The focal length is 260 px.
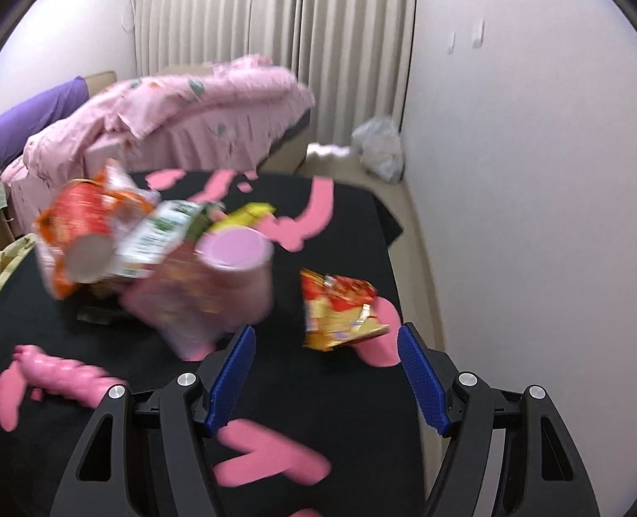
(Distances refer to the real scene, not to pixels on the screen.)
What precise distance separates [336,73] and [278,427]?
2.257m

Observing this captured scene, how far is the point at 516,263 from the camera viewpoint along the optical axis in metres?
0.422

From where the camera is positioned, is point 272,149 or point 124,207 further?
point 272,149

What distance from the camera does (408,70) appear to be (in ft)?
5.207

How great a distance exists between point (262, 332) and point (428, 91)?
1.492 m

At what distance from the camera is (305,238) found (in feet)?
0.987

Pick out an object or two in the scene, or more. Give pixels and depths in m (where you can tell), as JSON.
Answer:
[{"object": "crumpled red-and-gold wrapper", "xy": [339, 310], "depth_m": 0.196}, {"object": "red-and-orange tube", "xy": [80, 229]}, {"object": "pink cup", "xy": [237, 271], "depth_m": 0.164}, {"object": "green-and-white carton", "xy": [166, 237], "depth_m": 0.210}, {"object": "pink toy", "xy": [67, 377]}]

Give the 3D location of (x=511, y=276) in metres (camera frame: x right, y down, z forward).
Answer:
(0.405, 0.036, 0.432)

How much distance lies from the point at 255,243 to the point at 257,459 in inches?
5.97

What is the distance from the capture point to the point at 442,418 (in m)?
0.059

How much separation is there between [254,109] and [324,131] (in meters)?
1.451

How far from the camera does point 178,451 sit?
4.2cm

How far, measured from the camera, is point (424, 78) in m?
1.179

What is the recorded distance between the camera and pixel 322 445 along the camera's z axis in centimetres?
13.9

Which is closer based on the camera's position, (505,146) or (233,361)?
(233,361)

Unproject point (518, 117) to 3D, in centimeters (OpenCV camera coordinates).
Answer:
(44.7, -32.1, 38.4)

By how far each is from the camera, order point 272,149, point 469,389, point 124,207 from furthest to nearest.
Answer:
point 272,149, point 124,207, point 469,389

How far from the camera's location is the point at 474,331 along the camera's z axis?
21.71 inches
